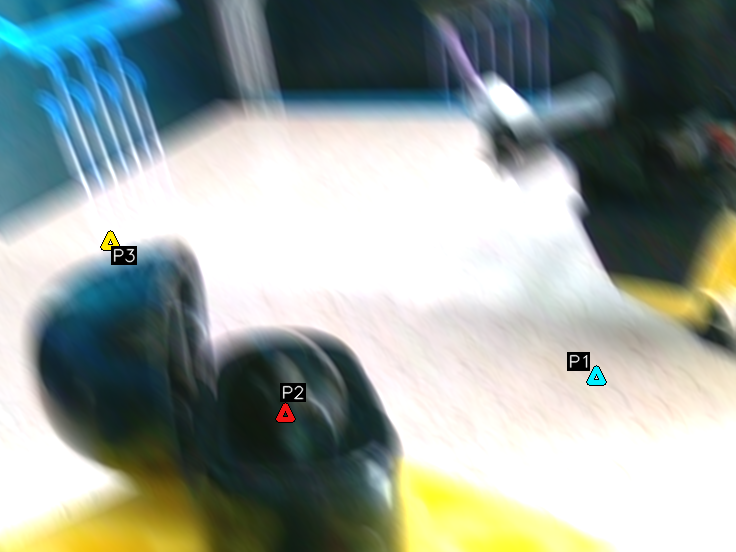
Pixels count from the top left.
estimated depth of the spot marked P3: 55 centimeters
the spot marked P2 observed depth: 6 centimeters
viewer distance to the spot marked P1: 33 centimeters
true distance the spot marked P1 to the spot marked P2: 29 centimeters
